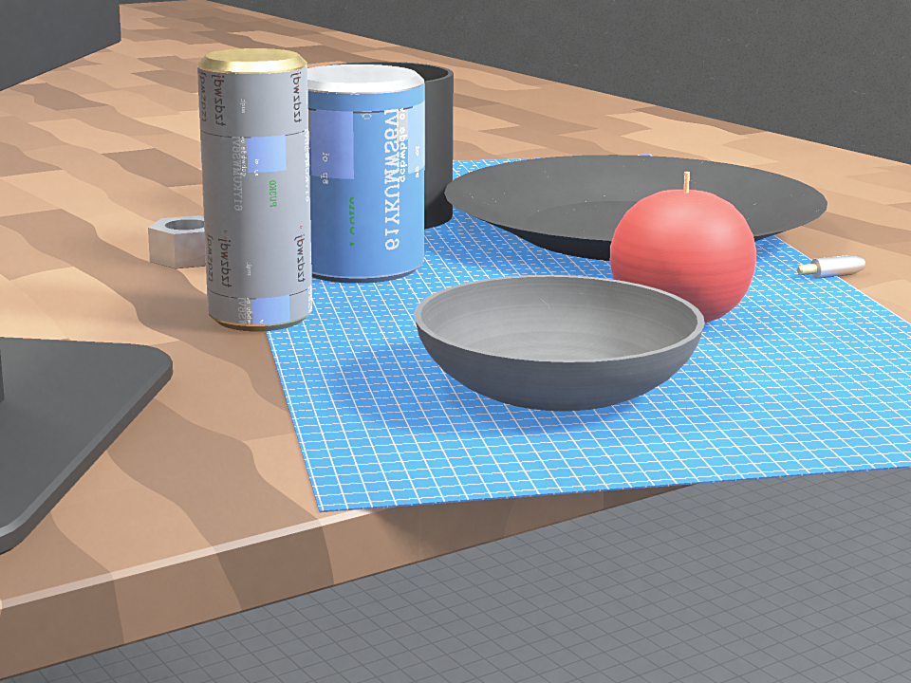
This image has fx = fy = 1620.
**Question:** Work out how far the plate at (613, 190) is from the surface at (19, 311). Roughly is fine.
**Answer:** around 414 millimeters

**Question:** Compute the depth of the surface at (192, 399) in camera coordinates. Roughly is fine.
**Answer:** around 716 millimeters

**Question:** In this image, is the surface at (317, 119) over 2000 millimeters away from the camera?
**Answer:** no

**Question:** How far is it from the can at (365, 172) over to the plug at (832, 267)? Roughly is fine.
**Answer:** around 265 millimeters

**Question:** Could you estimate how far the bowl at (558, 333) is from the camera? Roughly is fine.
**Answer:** around 771 millimeters

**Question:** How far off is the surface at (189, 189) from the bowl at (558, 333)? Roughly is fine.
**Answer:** around 419 millimeters

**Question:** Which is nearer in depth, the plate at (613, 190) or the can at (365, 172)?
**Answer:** the can

